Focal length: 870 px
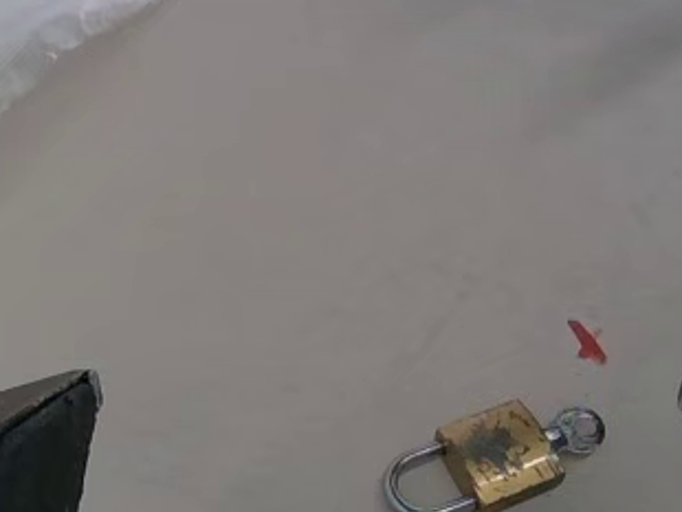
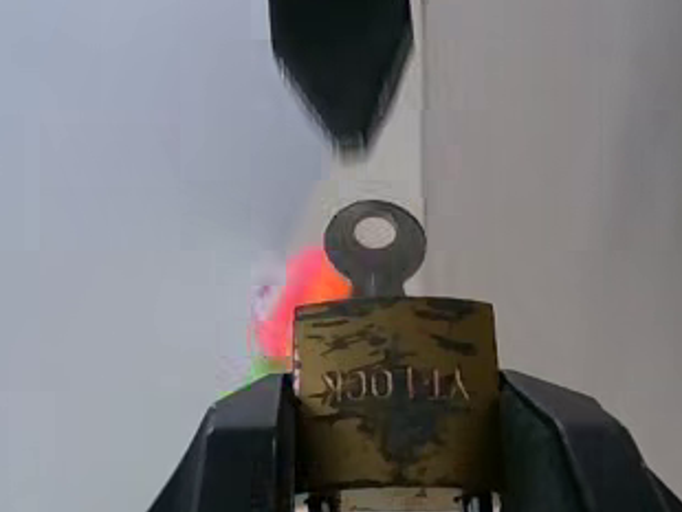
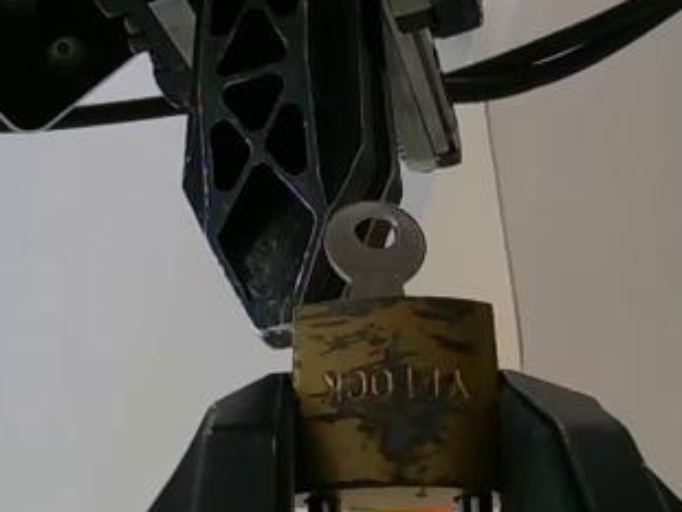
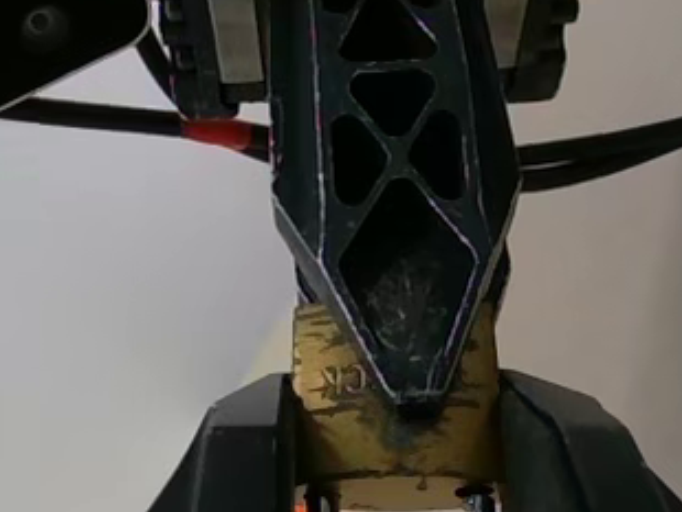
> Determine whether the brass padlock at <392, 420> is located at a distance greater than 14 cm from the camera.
No.
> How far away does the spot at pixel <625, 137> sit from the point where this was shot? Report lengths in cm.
About 18.8 cm.
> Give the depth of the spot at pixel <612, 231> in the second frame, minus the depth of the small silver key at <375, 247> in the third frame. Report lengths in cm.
15.2 cm.
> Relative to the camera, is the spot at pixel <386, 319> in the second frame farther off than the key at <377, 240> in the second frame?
No.
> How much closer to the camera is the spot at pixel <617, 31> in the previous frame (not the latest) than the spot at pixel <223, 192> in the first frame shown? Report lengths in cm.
7.1 cm.
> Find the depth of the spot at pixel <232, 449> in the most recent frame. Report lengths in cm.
About 7.5 cm.
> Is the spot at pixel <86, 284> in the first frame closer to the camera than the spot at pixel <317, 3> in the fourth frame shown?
No.
